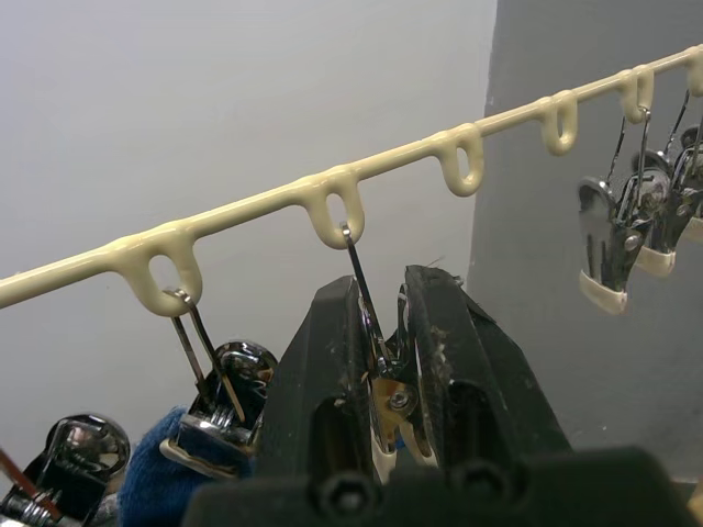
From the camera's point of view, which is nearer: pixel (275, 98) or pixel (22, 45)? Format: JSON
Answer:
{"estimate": "pixel (22, 45)"}
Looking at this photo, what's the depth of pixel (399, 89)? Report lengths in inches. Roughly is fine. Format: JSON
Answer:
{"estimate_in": 25}
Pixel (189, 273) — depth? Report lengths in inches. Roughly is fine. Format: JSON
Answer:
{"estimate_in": 4}
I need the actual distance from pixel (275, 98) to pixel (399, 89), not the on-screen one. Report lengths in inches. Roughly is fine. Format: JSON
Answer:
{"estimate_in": 7}
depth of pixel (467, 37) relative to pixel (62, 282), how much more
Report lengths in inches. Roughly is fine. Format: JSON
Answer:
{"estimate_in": 21}
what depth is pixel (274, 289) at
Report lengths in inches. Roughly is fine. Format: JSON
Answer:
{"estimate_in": 26}
